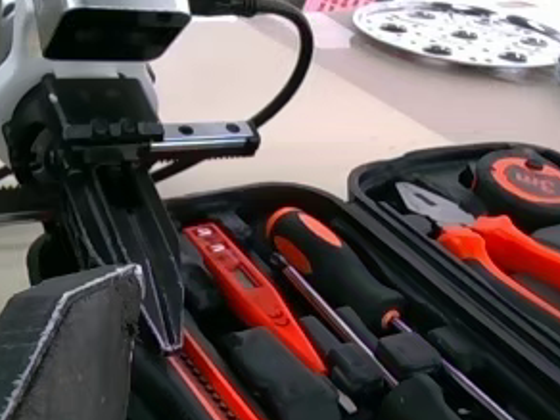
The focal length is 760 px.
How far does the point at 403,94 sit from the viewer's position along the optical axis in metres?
0.618

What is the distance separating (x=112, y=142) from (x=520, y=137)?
37.9 centimetres

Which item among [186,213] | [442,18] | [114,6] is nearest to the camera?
[114,6]

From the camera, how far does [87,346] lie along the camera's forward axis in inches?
3.22

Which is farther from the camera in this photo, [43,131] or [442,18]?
[442,18]

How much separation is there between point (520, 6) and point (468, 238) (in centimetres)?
68.0

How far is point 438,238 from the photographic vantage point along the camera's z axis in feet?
1.109

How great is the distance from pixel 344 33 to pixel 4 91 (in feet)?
1.733

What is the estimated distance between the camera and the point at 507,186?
38.0 cm

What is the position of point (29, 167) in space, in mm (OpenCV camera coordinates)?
(-90, -15, 280)

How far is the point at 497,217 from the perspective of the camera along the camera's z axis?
348 millimetres

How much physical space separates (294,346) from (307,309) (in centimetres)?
3.4

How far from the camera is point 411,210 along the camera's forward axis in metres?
0.368

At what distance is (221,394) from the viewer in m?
0.238

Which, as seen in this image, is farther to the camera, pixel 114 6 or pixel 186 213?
pixel 186 213

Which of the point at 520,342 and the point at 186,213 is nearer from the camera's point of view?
the point at 520,342

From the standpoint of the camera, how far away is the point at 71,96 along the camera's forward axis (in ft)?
0.873

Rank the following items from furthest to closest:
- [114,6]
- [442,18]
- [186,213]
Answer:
[442,18] → [186,213] → [114,6]

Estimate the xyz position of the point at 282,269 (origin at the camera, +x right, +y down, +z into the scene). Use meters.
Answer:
(0.001, 0.024, 0.316)

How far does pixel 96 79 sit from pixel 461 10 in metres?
0.638

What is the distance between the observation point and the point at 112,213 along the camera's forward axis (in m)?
0.270

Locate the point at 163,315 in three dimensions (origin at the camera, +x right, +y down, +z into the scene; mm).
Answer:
(-39, 35, 255)

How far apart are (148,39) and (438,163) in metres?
0.204
